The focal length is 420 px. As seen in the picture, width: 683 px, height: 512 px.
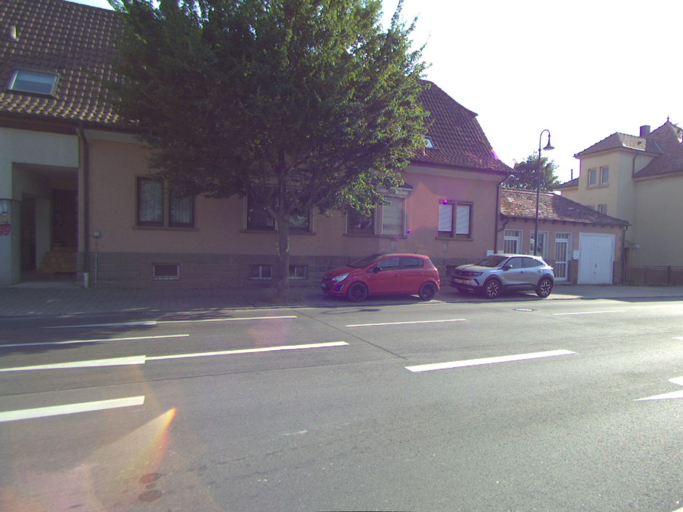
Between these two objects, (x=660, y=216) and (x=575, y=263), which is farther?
(x=660, y=216)

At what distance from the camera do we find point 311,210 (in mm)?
15888

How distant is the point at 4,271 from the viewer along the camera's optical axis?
510 inches

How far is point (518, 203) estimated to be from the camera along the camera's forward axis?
20.0 m

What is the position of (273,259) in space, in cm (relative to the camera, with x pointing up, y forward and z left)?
(-13, 1520, 240)

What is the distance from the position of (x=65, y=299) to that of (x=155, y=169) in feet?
12.8

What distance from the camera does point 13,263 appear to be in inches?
530

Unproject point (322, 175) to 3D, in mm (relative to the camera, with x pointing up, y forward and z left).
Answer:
(2299, 12507, 543)

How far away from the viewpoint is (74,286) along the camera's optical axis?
13.0 meters

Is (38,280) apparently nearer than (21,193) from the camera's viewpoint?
Yes

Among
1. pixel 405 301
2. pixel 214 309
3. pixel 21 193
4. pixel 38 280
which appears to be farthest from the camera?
pixel 21 193

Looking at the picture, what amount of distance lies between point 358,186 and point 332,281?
326 cm

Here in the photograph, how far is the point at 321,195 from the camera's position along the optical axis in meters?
12.9

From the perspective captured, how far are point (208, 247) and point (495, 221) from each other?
487 inches

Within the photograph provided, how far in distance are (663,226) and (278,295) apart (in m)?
24.9

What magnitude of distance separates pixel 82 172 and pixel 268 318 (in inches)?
332

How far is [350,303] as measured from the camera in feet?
39.4

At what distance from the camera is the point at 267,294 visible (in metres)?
12.7

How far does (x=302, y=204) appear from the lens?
1259cm

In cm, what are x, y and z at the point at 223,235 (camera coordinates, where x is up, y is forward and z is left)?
(69, 1489, 408)

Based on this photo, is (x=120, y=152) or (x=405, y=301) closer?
(x=405, y=301)

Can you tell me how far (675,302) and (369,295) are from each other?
10.5 m

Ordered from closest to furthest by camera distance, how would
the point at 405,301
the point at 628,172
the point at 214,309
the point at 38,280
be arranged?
the point at 214,309 → the point at 405,301 → the point at 38,280 → the point at 628,172
